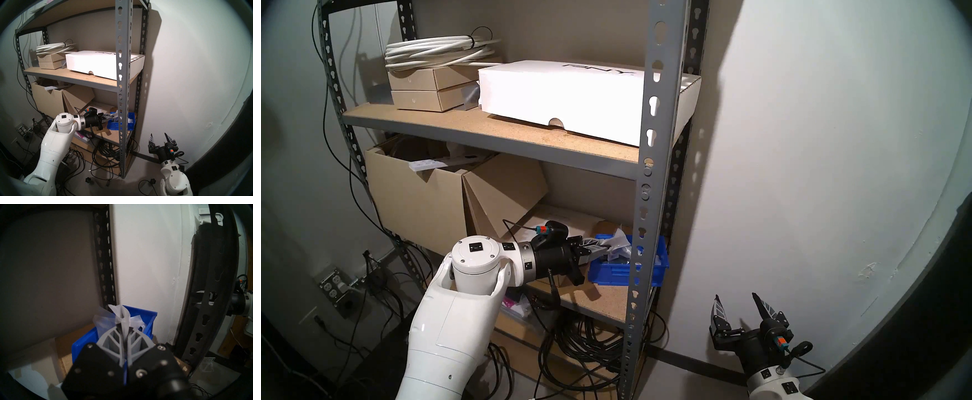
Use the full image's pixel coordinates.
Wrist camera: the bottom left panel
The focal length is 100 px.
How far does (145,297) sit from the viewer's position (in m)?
0.544

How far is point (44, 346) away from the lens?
18.6 cm

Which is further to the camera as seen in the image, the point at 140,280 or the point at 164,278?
the point at 164,278

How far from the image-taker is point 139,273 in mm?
457

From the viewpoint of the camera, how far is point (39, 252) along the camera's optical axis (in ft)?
0.637

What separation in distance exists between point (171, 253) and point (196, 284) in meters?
0.302

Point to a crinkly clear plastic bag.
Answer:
(123, 314)

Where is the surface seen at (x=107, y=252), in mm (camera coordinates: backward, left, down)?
(-290, 57, -153)

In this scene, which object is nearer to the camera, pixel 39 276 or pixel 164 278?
pixel 39 276

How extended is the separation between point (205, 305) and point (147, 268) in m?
0.394

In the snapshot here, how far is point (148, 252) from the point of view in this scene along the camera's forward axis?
0.453 m

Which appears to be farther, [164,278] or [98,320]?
[164,278]

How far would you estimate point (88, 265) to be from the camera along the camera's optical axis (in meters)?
0.293

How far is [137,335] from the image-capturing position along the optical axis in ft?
0.341

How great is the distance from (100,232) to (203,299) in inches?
12.29

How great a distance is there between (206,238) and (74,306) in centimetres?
83.3

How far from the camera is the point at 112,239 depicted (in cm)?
31.9

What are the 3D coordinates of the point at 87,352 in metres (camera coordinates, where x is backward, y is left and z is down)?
(-0.071, 0.030, 0.040)
